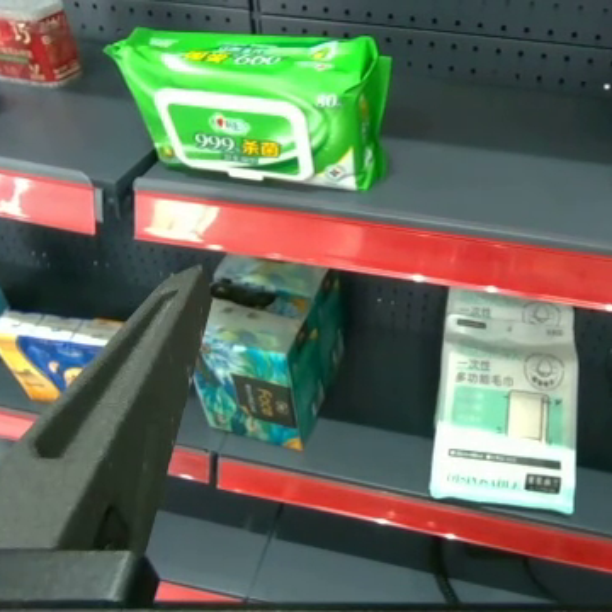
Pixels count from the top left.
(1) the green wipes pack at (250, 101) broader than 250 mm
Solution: no
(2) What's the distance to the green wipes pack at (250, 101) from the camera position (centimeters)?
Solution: 38 cm
